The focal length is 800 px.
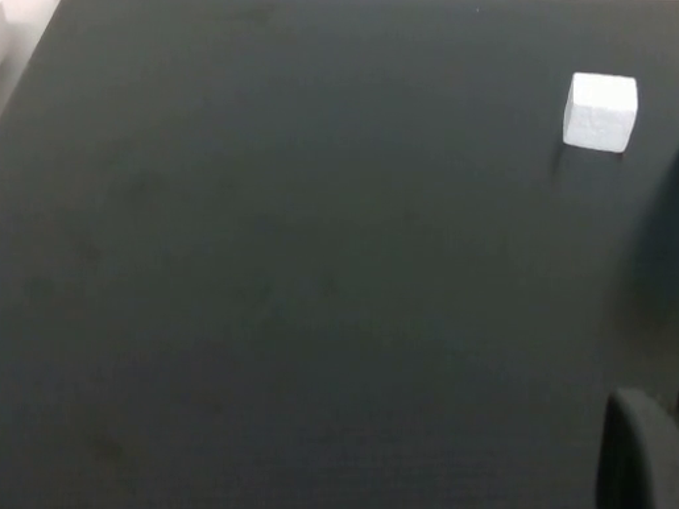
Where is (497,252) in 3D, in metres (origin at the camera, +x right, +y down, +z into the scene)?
(0.074, -0.001, 0.375)

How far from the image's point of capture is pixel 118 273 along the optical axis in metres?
0.36

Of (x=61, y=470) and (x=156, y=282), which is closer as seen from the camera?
(x=61, y=470)

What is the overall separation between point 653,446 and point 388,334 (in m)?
0.24

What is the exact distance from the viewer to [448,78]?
0.50 m

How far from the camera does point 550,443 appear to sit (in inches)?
11.67

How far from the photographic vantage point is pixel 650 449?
94mm

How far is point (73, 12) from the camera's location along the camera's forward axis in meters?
0.55

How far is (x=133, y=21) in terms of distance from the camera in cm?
54.3

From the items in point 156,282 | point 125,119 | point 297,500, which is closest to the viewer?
point 297,500

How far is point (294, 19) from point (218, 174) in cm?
18.9

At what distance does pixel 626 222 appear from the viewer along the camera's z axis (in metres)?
0.40

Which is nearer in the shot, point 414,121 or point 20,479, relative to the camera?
point 20,479

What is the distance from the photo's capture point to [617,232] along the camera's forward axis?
15.29 inches

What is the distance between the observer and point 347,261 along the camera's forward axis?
0.37 metres

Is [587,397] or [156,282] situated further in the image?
[156,282]

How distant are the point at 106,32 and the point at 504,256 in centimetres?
31.4

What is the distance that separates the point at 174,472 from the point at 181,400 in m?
0.03

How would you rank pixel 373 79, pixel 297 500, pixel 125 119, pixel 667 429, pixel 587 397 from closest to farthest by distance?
pixel 667 429 → pixel 297 500 → pixel 587 397 → pixel 125 119 → pixel 373 79

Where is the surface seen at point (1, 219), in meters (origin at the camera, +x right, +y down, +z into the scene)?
(-0.158, -0.016, 0.383)

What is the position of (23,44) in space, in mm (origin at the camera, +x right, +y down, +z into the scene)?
(-238, -159, 615)

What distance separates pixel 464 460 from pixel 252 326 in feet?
0.34
